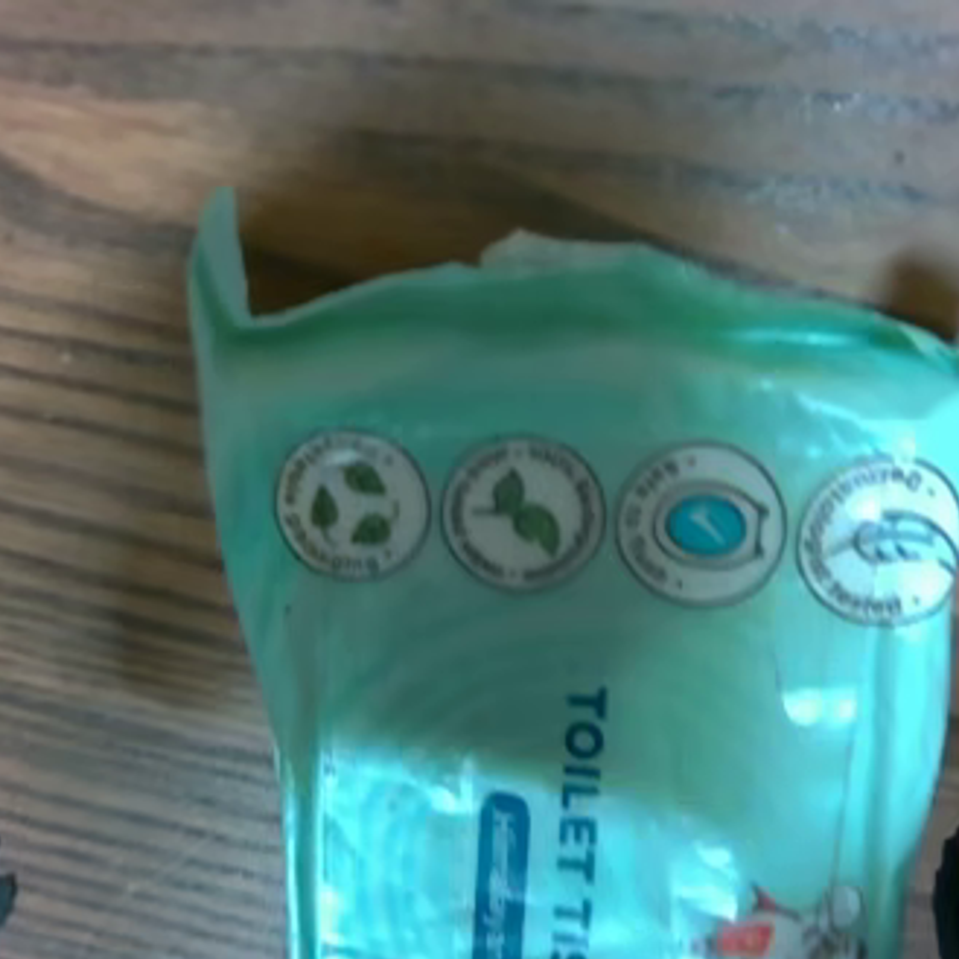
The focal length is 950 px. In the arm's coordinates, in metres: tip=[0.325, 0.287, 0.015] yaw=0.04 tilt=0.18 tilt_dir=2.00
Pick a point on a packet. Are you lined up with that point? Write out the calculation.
Packet: pixel (601, 470)
Where the gripper would land: (485, 867)
Gap right in the picture ≈ 0.010 m
Gap up in the picture ≈ 0.041 m
Picture right, in the arm's axes = (cos(yaw), sin(yaw)) = (cos(0.04), sin(0.04)) = (0.999, 0.040)
Picture up, in the arm's axes = (-sin(yaw), cos(yaw)) = (-0.040, 0.999)
Move = gap right · picture right + gap up · picture up = 0.010 · (0.999, 0.040) + 0.041 · (-0.040, 0.999) = (0.008, 0.041) m
Goal = tip + move = (0.325, 0.287) + (0.008, 0.041) = (0.333, 0.328) m
Length of the move = √(0.008² + 0.041²) = 0.042 m
Lined up (within 0.02 m)? 0.042 ≥ 0.02, so no
